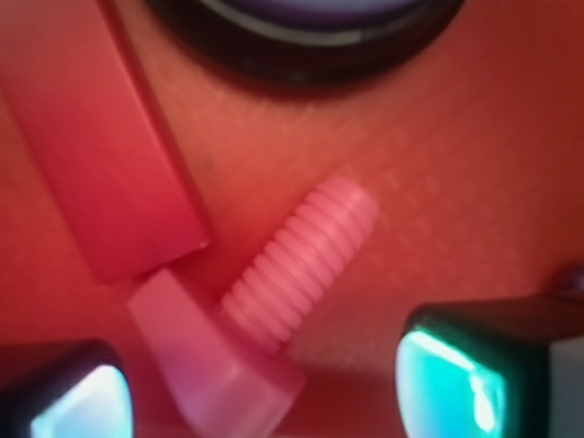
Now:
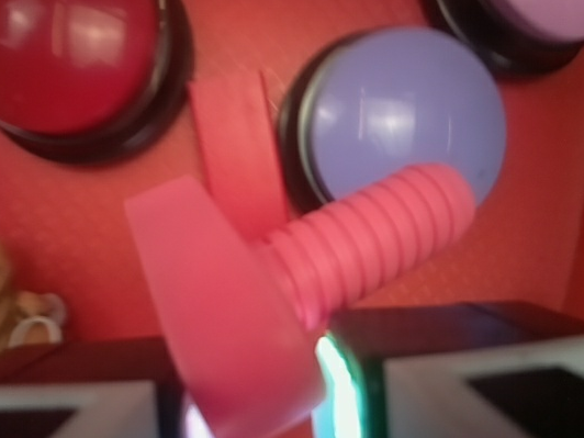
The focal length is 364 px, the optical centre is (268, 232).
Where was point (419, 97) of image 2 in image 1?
out of view
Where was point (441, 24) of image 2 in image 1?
out of view
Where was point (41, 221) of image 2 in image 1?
out of view
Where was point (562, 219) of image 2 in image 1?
out of view
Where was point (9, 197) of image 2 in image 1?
out of view
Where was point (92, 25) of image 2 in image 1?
out of view
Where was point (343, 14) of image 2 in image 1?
out of view
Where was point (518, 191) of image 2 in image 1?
[535, 33]
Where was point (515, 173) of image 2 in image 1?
[529, 5]
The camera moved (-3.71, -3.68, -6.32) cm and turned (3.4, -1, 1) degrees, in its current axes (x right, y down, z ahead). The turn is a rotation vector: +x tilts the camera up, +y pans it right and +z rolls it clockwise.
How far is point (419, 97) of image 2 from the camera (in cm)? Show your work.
Match in image 1: out of view, so can't triangulate
Depth ≈ 12.4 cm
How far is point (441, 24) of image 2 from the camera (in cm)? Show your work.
Match in image 1: out of view, so can't triangulate
Depth ≈ 15.4 cm
